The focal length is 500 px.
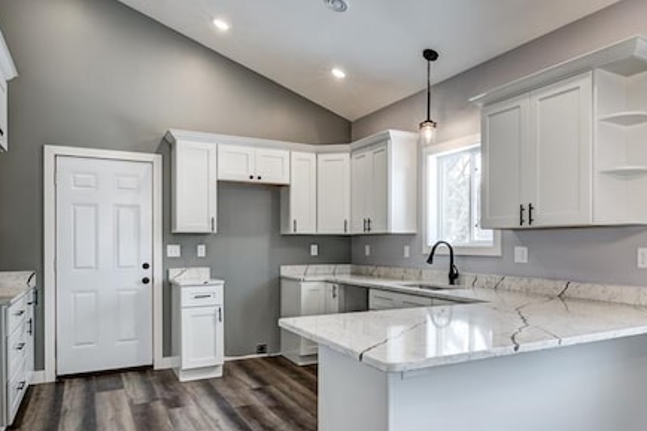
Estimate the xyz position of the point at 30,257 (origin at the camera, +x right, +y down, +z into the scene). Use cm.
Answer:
(-257, 38, 470)

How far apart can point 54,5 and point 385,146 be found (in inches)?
127

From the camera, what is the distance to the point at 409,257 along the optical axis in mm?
4906

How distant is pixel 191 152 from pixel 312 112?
1562 mm

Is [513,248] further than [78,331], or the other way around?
[78,331]

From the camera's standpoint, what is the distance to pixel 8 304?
3.40m

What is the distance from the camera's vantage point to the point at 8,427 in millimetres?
3466

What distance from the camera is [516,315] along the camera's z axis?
237cm

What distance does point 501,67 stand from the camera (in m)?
3.88

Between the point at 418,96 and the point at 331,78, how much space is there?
956 millimetres

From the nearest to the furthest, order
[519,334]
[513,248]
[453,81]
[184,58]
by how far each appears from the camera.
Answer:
[519,334], [513,248], [453,81], [184,58]

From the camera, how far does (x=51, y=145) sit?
4823 mm

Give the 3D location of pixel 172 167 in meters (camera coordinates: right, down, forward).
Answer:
(-1.48, -0.46, 5.19)

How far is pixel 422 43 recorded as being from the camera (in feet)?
13.5

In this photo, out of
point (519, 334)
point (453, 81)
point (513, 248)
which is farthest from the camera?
point (453, 81)

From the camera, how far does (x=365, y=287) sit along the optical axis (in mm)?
4494

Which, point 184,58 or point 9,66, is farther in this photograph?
point 184,58

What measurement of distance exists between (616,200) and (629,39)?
85cm

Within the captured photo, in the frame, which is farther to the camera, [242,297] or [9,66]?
[242,297]

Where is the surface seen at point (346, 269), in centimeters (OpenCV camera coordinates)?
(29, 65, 592)

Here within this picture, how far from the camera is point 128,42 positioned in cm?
517

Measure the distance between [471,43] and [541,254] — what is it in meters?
1.73

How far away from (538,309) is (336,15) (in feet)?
9.27
